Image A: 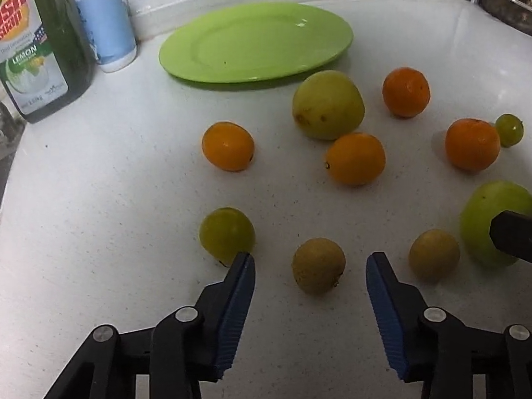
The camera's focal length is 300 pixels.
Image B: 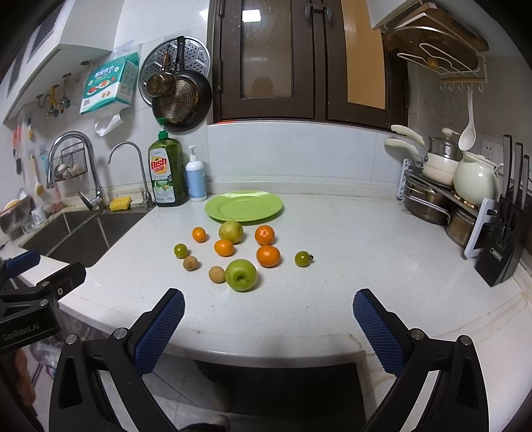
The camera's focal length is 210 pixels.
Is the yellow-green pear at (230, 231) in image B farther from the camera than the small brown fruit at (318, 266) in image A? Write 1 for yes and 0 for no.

1

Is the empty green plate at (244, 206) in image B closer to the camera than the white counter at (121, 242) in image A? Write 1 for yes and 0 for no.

0

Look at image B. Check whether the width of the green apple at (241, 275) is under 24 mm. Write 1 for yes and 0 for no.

0

